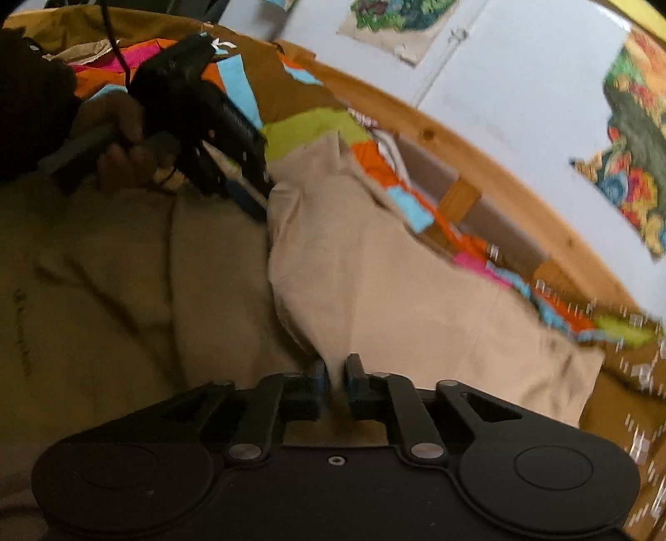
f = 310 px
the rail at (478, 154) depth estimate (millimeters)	421
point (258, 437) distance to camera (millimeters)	61
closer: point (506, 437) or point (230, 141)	point (506, 437)
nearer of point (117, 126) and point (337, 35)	point (117, 126)
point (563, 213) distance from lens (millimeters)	406
